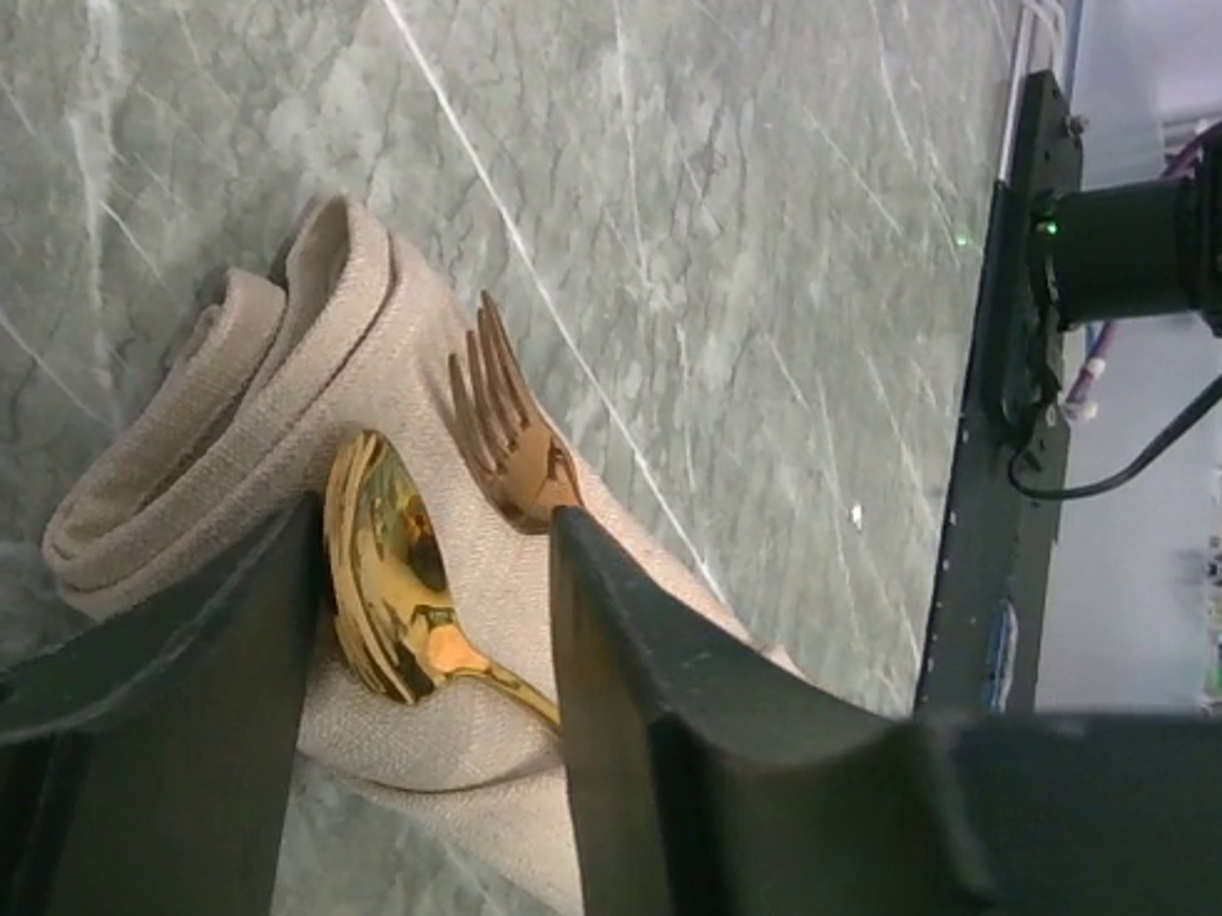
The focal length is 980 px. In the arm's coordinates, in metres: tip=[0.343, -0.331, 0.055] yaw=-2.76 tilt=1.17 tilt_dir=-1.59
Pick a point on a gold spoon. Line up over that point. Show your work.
Gold spoon: pixel (401, 635)
Spot straight below the gripper: (401, 527)
Gap right in the image ~ 0.004 m
Gap up in the image ~ -0.018 m
Image right, in the arm's axes = (cos(yaw), sin(yaw)) = (cos(-2.76), sin(-2.76)) = (-0.928, -0.372)
Image up, in the arm's axes = (-sin(yaw), cos(yaw)) = (0.372, -0.928)
Move = gap right * image right + gap up * image up = 0.004 * (-0.928, -0.372) + (-0.018) * (0.372, -0.928) = (-0.010, 0.015) m
Target = tip + move = (0.343, -0.331) + (-0.010, 0.015) = (0.333, -0.316) m
Distance to move = sqrt((-0.010)**2 + 0.015**2) = 0.018 m
Lined up already (within 0.02 m)? 0.018 < 0.02, so yes
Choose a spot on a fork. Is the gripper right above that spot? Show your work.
Fork: pixel (521, 466)
Spot straight below the gripper: (401, 527)
Gap right in the image ~ 0.046 m
Gap up in the image ~ 0.014 m
Image right, in the arm's axes = (cos(yaw), sin(yaw)) = (cos(-2.76), sin(-2.76)) = (-0.928, -0.372)
Image up, in the arm's axes = (-sin(yaw), cos(yaw)) = (0.372, -0.928)
Move = gap right * image right + gap up * image up = 0.046 * (-0.928, -0.372) + 0.014 * (0.372, -0.928) = (-0.037, -0.030) m
Target = tip + move = (0.343, -0.331) + (-0.037, -0.030) = (0.306, -0.361) m
Distance to move = sqrt((-0.037)**2 + (-0.030)**2) = 0.048 m
Lined up (within 0.02 m)? 0.048 >= 0.02, so no
